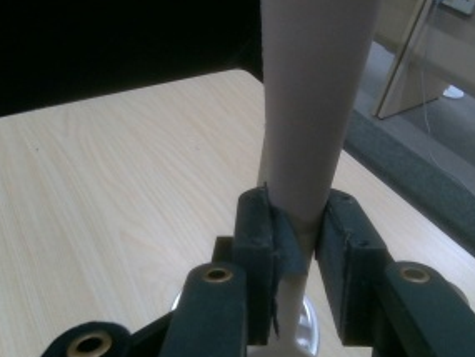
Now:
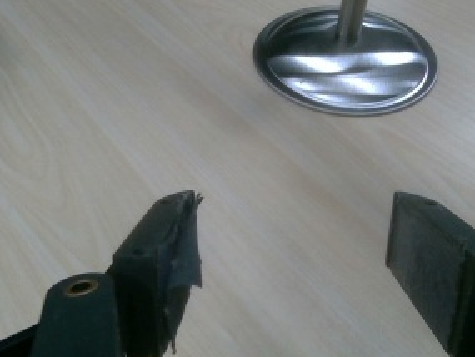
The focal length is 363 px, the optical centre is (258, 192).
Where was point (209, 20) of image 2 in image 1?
[144, 263]
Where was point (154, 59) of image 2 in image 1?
[85, 307]
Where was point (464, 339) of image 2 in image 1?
on the gripper
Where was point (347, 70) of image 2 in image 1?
hidden
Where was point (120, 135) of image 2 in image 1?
out of view
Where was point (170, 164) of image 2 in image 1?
out of view
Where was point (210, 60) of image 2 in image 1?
[132, 316]
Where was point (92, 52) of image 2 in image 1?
[35, 291]
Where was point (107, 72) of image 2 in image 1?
[41, 319]
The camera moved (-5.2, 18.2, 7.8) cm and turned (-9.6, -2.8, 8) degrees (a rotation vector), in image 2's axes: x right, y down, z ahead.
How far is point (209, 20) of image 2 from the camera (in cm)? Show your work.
Same point in image 1: (144, 263)
Lens distortion: small
Without the rotation = (144, 263) rotated by (9.6, 2.8, -8) degrees = (172, 214)
Parallax in y = 214 - 20 = 194 px
Pixels from centre = 214 - 192 = 22 px
Depth = (focal length * move down - pixels from centre * move ahead) / parallax = (363 * 18.2 - 22 * 7.8) / 194 = (6606.6 - 171.6) / 194 = 6435 / 194 = 33.2 cm
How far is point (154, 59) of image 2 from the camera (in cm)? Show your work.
Same point in image 1: (85, 307)
Lens distortion: small
Without the rotation = (85, 307) rotated by (9.6, 2.8, -8) degrees = (125, 261)
Parallax in y = 261 - 59 = 202 px
Pixels from centre = 261 - 192 = 69 px
Depth = (focal length * move down - pixels from centre * move ahead) / parallax = (363 * 18.2 - 69 * 7.8) / 202 = (6606.6 - 538.2) / 202 = 6068.4 / 202 = 30.0 cm
